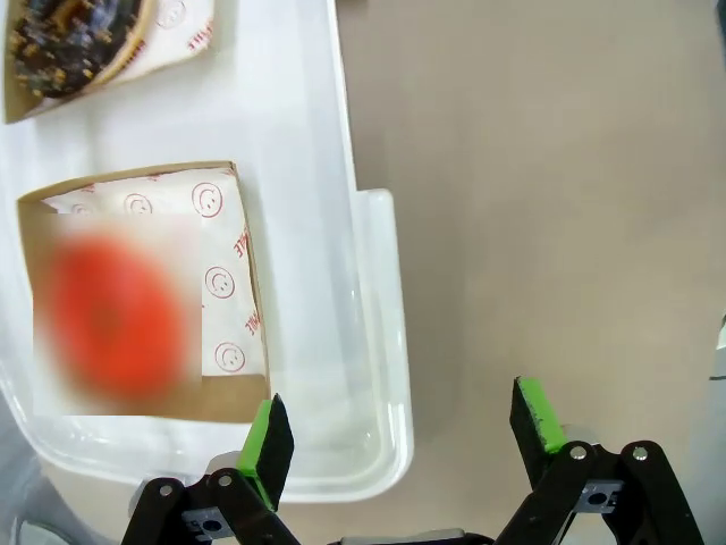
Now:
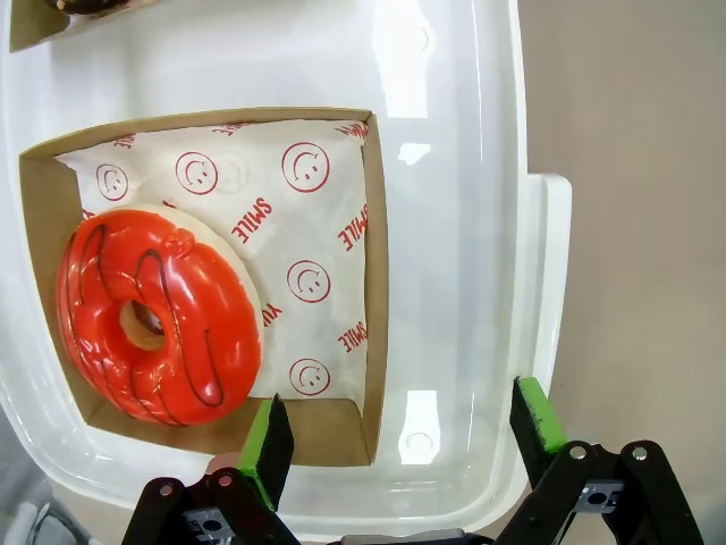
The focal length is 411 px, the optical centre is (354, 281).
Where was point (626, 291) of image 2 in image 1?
[481, 277]
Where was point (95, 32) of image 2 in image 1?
[65, 111]
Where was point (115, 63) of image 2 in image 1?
[78, 134]
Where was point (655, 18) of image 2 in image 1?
[496, 38]
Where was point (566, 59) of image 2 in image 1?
[398, 94]
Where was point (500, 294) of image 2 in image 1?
[357, 285]
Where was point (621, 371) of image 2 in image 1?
[493, 349]
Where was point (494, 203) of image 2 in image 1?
[342, 215]
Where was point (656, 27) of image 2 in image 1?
[497, 46]
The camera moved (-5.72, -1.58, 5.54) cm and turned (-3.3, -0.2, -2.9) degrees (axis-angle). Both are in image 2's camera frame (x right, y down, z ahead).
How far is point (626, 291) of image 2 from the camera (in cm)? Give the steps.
Same point in image 1: (481, 277)
Lens distortion: too large to triangulate
Depth by eye ≈ 16.6 cm
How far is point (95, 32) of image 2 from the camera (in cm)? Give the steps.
Same point in image 1: (65, 111)
Lens distortion: too large to triangulate
Depth by eye ≈ 12.1 cm
